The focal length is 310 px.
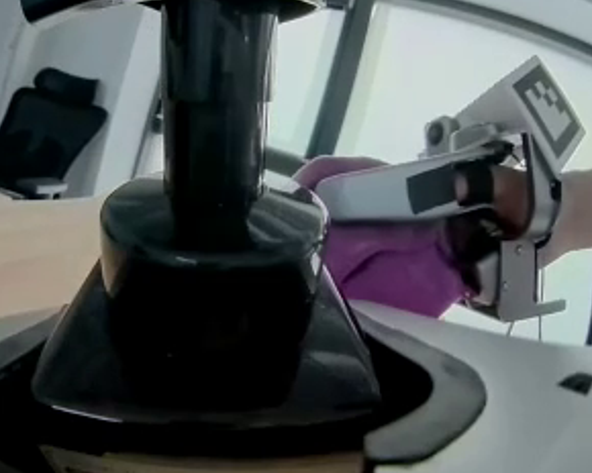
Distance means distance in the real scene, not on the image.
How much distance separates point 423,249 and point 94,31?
1.69 metres

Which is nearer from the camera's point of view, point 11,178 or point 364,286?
point 364,286

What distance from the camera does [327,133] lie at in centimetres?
128.1

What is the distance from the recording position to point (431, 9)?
45.61 inches

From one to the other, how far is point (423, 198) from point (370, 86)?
51.70 inches

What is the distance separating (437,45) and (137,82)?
4.587 ft

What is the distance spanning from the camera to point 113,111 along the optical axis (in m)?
1.15

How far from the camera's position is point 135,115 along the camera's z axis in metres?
1.28

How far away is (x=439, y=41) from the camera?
1203 millimetres

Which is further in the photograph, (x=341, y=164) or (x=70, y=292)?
(x=70, y=292)

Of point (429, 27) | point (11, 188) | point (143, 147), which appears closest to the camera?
point (11, 188)

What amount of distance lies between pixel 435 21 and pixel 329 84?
582mm

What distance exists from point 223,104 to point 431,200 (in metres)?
0.13

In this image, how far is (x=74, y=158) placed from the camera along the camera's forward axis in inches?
40.97

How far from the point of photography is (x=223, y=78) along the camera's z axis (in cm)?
7.8

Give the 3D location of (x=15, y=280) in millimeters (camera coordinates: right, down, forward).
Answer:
(-289, 67, 250)

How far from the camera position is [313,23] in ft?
4.04

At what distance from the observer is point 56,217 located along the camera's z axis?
41.2cm

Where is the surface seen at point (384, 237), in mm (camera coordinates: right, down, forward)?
(50, 1, 183)

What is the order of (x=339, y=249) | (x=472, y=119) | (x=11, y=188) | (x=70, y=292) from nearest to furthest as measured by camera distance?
(x=339, y=249) → (x=472, y=119) → (x=70, y=292) → (x=11, y=188)

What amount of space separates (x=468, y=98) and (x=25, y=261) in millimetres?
1566

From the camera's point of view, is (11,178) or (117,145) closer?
(11,178)

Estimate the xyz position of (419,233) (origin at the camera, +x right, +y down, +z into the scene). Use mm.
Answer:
(74, 0, 193)
